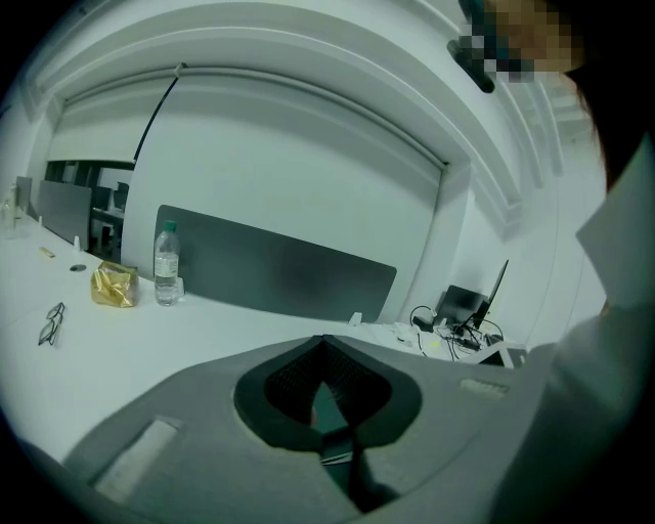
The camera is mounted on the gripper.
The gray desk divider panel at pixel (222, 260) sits 397 millimeters from the camera.
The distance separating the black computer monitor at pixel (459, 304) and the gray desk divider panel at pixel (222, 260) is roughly 1211 millimeters.
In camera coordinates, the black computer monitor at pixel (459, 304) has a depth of 764 millimeters.
